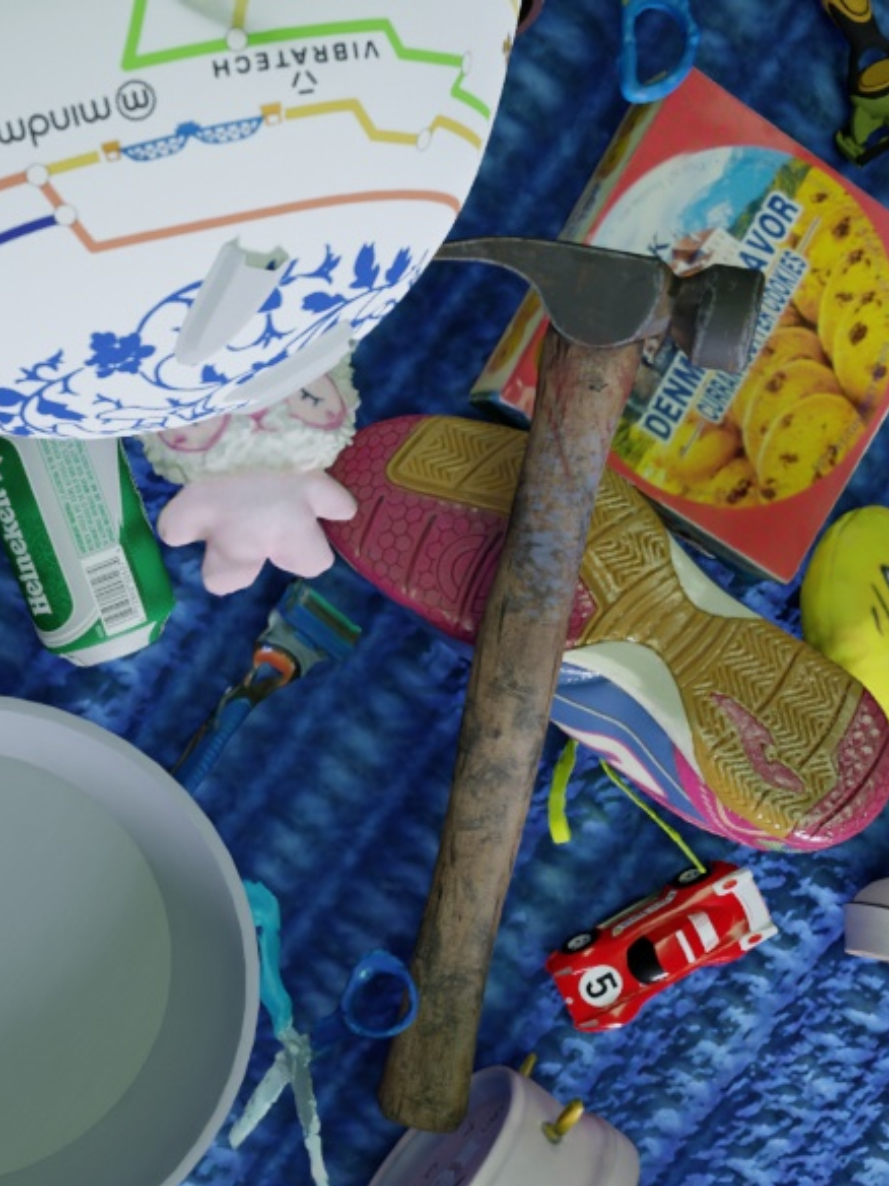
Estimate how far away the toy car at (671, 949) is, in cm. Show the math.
Opposite edges: (564, 1000), (757, 888)
Real span ≈ 9.2 cm
Span in pixels = √((757 − 564)² + (1000 − 888)²) = 223 px
Focal length ≈ 1860 px
Depth = focal length × real span ÷ span in pixels = 1860 × 9.2 ÷ 223 = 76.7 cm
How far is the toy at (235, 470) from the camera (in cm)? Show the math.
Opposite edges: (347, 345), (210, 592)
Real span ≈ 10.2 cm
Span in pixels = √((347 − 210)² + (592 − 345)²) = 282 px
Depth = focal length × real span ÷ span in pixels = 1860 × 10.2 ÷ 282 = 67.3 cm
